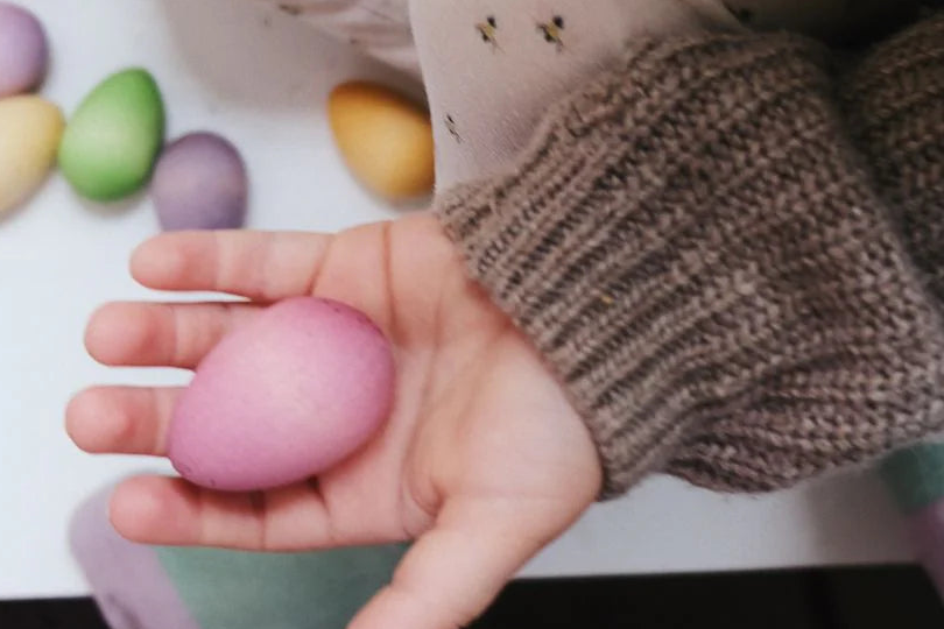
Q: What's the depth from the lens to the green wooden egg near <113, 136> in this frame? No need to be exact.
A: I'd estimate 59cm.
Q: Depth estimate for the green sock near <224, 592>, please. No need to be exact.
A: I'd say 57cm.
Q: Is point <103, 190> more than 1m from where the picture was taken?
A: Nope
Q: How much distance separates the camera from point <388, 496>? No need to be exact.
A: Its depth is about 49cm.
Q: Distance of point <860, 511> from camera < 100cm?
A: Yep
